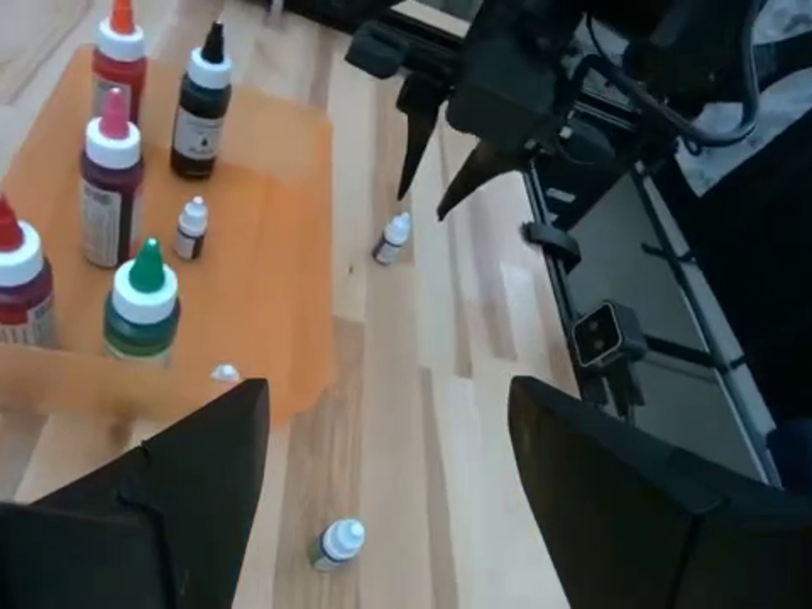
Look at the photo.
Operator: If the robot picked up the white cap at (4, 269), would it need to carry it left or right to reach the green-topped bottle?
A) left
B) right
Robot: B)
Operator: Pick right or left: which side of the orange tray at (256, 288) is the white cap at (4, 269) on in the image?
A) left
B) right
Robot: A)
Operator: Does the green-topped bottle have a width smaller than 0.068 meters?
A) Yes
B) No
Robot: A)
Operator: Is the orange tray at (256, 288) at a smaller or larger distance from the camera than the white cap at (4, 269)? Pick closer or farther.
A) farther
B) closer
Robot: A)
